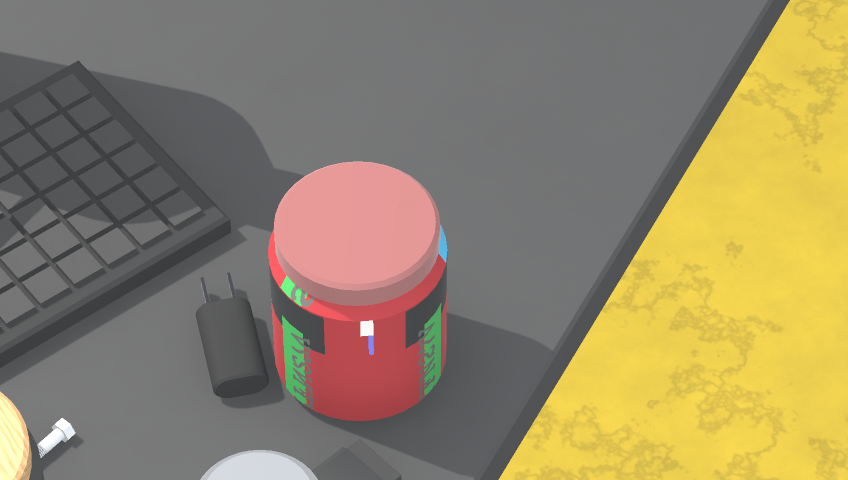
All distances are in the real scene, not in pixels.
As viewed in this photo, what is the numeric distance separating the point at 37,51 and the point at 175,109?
0.08 metres

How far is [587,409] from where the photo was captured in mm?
2382

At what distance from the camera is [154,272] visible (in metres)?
1.46

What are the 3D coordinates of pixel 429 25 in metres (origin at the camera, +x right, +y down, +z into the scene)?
(0.003, -0.109, 1.567)

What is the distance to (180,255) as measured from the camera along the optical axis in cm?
146.4

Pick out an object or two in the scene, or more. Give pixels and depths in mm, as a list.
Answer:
- jar (358, 291): 1335 mm

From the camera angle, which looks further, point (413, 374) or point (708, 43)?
point (708, 43)

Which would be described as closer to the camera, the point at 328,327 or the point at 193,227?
the point at 328,327

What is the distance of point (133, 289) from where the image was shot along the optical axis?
1.46 metres

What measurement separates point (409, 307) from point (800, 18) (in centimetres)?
135.0

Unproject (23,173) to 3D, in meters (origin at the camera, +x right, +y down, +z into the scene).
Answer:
(-0.193, -0.032, 1.485)

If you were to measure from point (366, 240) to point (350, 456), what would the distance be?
0.346 ft

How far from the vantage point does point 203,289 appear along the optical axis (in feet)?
4.74

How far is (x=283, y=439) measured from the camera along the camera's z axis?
4.611 ft

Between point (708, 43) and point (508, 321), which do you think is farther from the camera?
point (708, 43)

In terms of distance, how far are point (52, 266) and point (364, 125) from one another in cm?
17.8

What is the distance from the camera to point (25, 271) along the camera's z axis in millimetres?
1445

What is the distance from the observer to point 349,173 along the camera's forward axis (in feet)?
4.51
